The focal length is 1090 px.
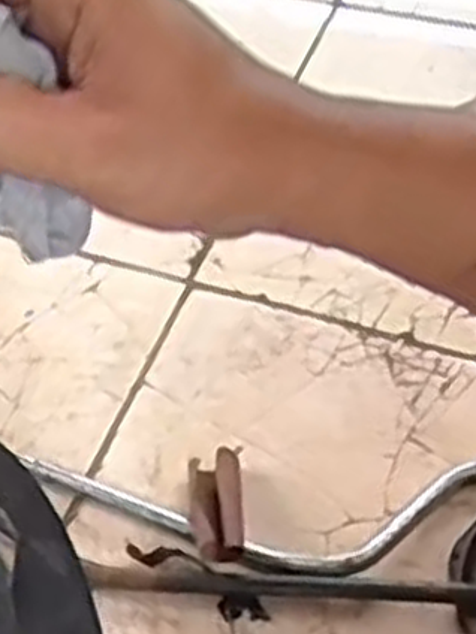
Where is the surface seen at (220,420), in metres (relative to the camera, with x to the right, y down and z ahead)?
(-0.014, 0.086, 0.893)

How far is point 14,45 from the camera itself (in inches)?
12.25

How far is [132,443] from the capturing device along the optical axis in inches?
34.92

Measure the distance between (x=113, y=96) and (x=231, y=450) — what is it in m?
0.596

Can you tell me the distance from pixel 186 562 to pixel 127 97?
1.829ft

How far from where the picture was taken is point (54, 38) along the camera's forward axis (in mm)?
323

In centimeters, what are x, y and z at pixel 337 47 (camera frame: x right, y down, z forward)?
(10.0, -27.4, 119.2)

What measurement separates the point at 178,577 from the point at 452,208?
1.771 feet

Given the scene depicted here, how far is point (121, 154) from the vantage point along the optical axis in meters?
0.309

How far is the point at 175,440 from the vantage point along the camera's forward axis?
0.885m

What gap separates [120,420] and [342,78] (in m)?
0.486

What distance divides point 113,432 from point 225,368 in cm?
10.9

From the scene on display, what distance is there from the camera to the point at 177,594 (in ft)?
2.622

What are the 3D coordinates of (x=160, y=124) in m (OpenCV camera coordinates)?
(-0.022, -0.053, 0.312)

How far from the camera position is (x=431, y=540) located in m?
0.834

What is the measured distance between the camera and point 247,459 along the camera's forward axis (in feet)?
2.855

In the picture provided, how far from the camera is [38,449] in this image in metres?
0.880
